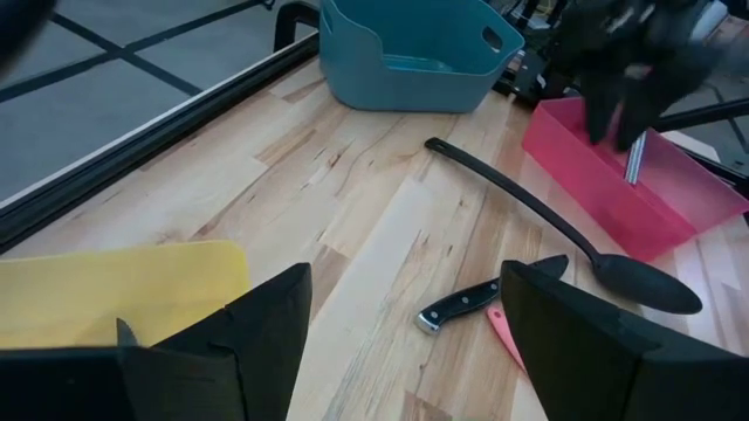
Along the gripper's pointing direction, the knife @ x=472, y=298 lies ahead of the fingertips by 20 centimeters.
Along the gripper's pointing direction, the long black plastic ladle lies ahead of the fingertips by 25 centimeters.
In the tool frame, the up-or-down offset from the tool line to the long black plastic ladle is 15 centimeters down.
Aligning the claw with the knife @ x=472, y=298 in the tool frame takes 8 centimeters to the right and 14 centimeters down.
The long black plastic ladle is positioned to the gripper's right.
